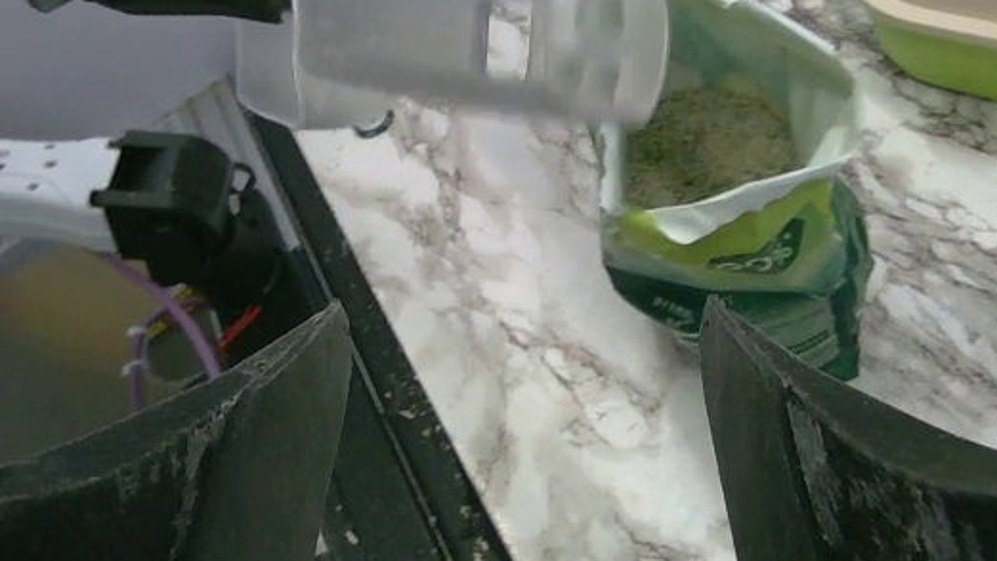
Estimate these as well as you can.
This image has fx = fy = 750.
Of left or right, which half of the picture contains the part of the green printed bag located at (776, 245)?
Right.
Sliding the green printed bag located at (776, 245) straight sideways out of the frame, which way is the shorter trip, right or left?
Right.
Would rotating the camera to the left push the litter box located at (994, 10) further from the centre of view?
Yes.
